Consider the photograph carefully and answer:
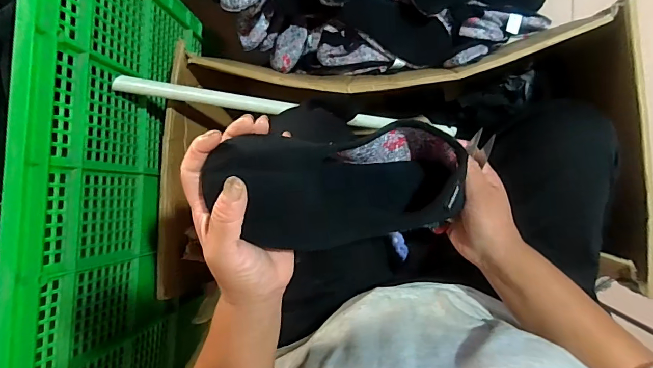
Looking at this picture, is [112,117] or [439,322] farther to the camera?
[112,117]

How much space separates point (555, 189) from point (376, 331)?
10.83 inches

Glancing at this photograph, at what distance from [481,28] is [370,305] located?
55.4 cm

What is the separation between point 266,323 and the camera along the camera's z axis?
1.123 ft

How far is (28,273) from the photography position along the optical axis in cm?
45.9

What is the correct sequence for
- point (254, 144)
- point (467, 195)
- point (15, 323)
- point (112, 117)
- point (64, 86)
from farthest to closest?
point (112, 117) → point (64, 86) → point (15, 323) → point (467, 195) → point (254, 144)

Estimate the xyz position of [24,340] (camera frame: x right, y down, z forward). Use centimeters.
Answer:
(-35.2, 18.3, 45.9)

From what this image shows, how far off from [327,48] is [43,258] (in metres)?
0.566

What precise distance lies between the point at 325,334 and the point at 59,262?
0.366 metres

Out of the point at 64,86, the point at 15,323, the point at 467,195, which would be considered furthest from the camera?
the point at 64,86

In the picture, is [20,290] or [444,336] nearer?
[444,336]

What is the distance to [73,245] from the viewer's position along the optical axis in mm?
531

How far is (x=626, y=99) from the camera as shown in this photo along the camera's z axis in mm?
576

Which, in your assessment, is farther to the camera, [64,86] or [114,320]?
[114,320]

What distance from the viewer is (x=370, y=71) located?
31.19 inches

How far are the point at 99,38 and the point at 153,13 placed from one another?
156 mm

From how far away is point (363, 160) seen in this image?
0.384m

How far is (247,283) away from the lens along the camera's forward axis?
12.03 inches

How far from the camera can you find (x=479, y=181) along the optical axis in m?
0.389

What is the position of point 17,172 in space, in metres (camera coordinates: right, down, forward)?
(-0.344, -0.013, 0.439)

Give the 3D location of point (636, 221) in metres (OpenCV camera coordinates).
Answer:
(0.446, 0.054, 0.566)

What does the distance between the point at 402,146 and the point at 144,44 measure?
0.519 m

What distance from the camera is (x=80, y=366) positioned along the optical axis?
56.5cm
